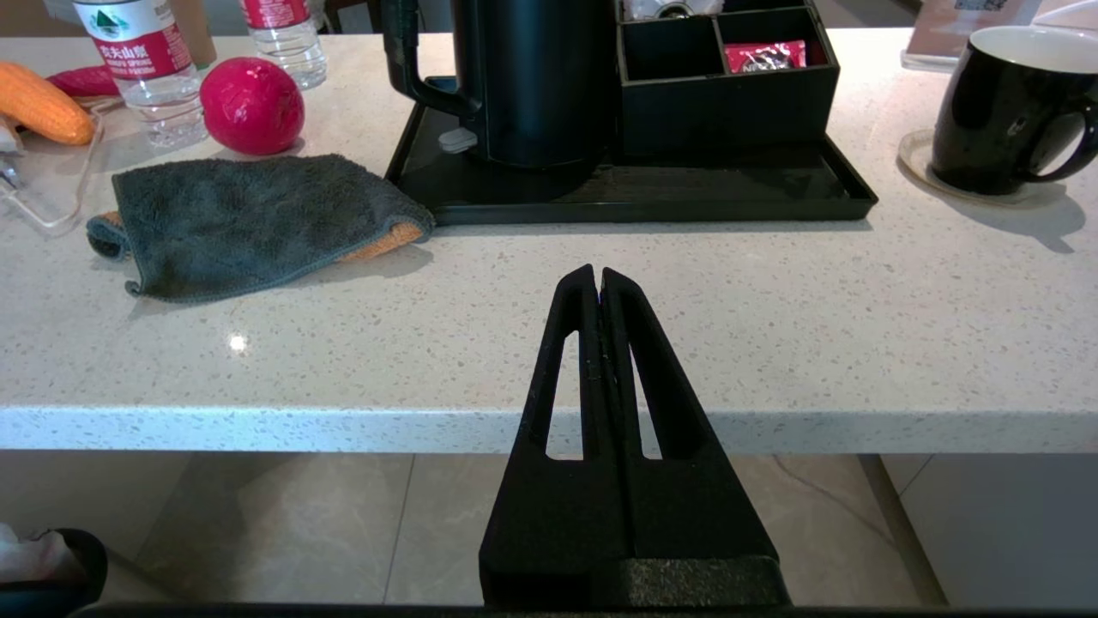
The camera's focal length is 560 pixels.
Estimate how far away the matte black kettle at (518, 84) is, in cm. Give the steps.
True size ≈ 17.3 cm
Edge pixels: (392, 84), (614, 84)
Size in pixels = 614 - 392 = 222 px
Distance = focal length * true size / size in pixels = 560 * 17.3 / 222 = 43.6 cm
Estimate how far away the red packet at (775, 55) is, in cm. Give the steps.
True size ≈ 6.4 cm
Edge pixels: (727, 59), (806, 54)
Size in pixels = sqrt((806 - 727)^2 + (59 - 54)^2) = 79 px
Distance = focal length * true size / size in pixels = 560 * 6.4 / 79 = 45.4 cm
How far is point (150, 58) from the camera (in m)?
0.46
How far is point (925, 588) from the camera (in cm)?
105.2
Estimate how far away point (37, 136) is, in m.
0.53
